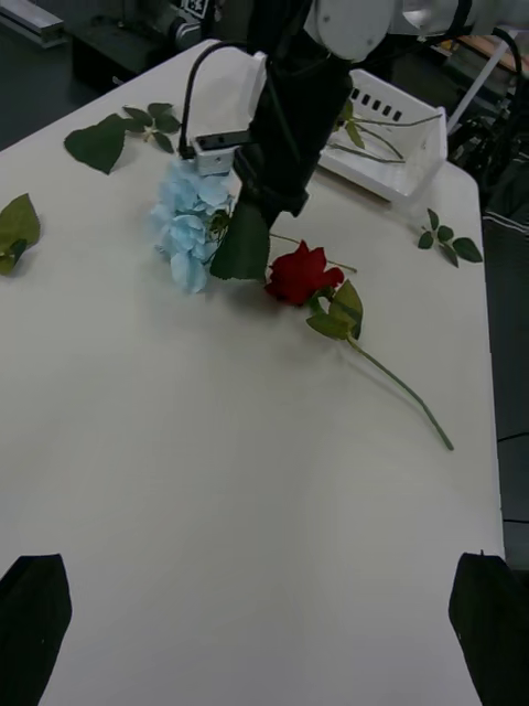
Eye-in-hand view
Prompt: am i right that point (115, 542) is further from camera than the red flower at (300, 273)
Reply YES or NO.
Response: NO

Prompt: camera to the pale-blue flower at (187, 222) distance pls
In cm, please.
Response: 45.5 centimetres

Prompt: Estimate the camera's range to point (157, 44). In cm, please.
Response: 213.7 centimetres

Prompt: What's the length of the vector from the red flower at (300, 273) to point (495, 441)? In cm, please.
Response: 31.3 centimetres

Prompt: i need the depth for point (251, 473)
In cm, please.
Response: 40.2 centimetres

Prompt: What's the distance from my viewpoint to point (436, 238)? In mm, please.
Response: 785 millimetres

